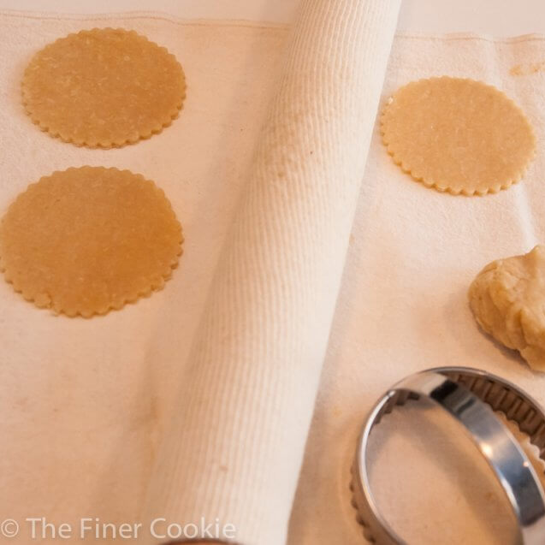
[INFO] the surface at (249, 282) vs the surface at (489, 199) nearer camera: the surface at (249, 282)
[INFO] the scalloped edge dough round at pixel (100, 91) depth value: 0.54 m
[INFO] depth of the surface at (501, 237): 0.51 m
[INFO] the surface at (8, 19) depth from viewpoint: 0.58 m
